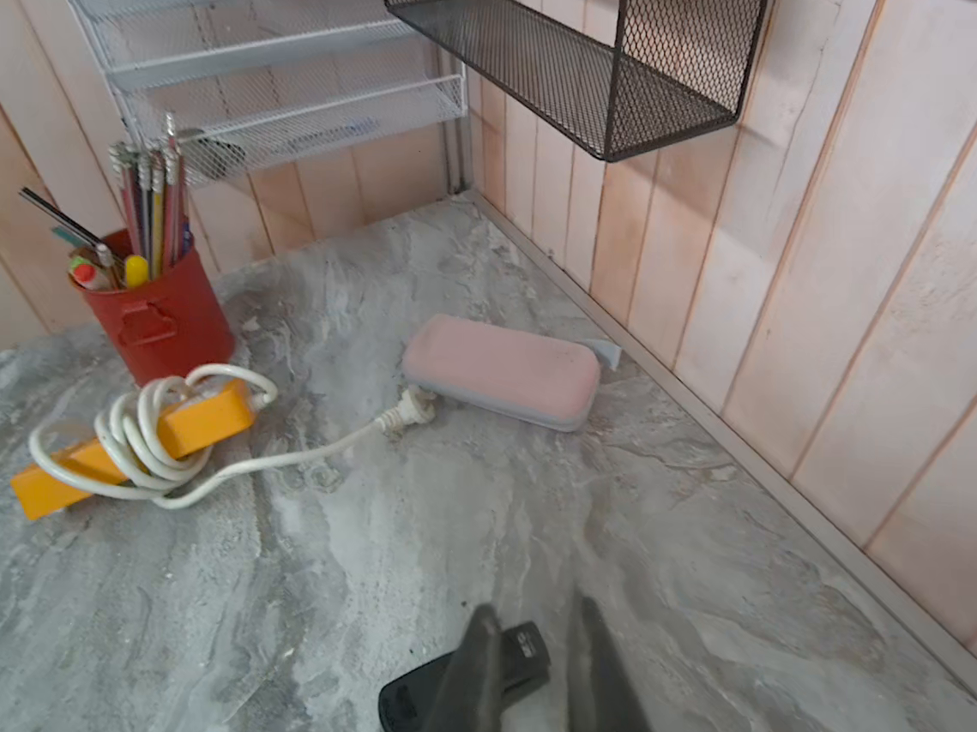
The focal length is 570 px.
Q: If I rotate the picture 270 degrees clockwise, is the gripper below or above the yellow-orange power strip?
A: above
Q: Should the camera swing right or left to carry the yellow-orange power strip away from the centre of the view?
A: right
